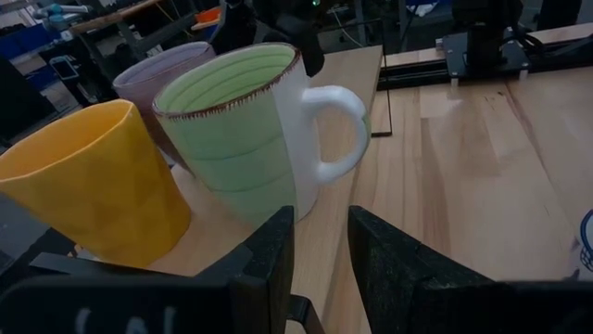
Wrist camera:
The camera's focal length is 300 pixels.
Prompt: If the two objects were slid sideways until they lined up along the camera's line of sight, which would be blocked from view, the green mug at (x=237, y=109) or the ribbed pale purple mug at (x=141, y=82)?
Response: the ribbed pale purple mug

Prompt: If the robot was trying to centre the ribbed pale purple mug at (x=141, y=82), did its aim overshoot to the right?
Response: yes

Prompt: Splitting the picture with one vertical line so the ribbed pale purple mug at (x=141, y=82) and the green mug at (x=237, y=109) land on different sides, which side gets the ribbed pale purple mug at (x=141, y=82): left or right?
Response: left

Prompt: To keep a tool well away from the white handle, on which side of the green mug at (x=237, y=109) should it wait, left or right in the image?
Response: left

